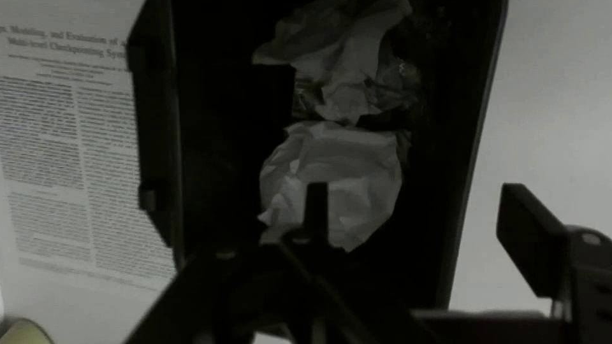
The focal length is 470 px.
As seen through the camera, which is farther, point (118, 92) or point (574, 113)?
point (118, 92)

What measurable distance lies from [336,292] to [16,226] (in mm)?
487

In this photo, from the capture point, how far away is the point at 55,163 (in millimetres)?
439

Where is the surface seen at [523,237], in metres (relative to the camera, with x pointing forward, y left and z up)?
(0.143, -0.067, -0.020)

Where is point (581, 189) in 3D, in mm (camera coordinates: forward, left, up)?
(321, -193, -12)

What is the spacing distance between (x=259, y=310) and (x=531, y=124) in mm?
267

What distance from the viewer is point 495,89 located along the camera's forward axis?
0.31m

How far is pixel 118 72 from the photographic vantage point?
15.24 inches

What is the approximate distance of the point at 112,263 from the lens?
1.526 ft

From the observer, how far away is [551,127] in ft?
1.02

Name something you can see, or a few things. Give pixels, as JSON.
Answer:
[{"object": "bin", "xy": [215, 116]}]

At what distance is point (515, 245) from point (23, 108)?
42.8cm

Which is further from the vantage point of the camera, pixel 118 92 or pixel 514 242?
pixel 118 92

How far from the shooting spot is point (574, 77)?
297mm

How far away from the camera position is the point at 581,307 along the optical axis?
88 millimetres

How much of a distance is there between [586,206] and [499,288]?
0.09 meters

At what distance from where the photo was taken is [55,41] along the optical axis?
39.2 cm

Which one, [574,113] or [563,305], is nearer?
[563,305]
